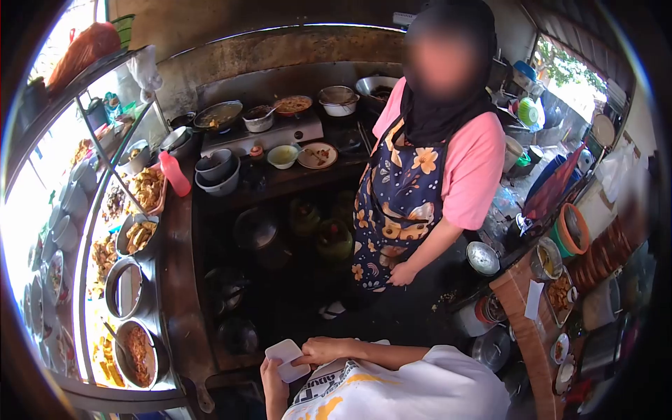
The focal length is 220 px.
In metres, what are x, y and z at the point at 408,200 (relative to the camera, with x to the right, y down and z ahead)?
(0.209, -0.012, 0.578)

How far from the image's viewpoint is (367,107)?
1345 mm

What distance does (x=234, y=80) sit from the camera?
114.6cm

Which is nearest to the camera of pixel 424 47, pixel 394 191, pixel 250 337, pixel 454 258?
pixel 424 47

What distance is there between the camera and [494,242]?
5.263ft

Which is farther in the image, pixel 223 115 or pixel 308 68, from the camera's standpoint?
pixel 308 68

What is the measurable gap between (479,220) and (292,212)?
1304 mm

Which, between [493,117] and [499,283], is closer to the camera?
[493,117]

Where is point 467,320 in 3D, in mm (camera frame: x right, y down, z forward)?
(874, 762, 1065)

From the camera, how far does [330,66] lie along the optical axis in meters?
1.28

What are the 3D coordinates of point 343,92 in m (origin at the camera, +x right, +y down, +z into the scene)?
(0.061, -0.770, 1.334)

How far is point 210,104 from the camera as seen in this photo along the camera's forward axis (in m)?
1.19

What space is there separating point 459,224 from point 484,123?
27.2cm

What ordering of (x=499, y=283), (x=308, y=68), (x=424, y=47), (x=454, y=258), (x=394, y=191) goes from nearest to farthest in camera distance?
1. (x=424, y=47)
2. (x=394, y=191)
3. (x=499, y=283)
4. (x=308, y=68)
5. (x=454, y=258)

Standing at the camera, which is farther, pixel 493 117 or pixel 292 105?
pixel 292 105

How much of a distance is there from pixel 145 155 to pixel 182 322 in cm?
93.6

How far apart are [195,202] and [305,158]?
58.9 cm

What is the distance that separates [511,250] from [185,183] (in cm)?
251.9

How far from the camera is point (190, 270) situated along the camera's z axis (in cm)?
61.7

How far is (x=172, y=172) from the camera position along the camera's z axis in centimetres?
72.8

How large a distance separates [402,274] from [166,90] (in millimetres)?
1761

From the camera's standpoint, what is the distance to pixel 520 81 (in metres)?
1.54

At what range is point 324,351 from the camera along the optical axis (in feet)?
1.20
